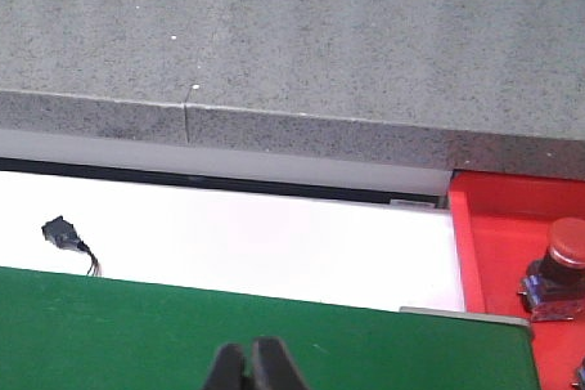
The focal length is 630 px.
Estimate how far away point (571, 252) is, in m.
0.422
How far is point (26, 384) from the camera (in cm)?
35.5
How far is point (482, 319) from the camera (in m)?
0.387
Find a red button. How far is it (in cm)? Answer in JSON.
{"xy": [577, 242], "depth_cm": 42.4}
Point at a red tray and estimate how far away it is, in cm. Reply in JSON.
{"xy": [503, 213], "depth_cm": 54.2}
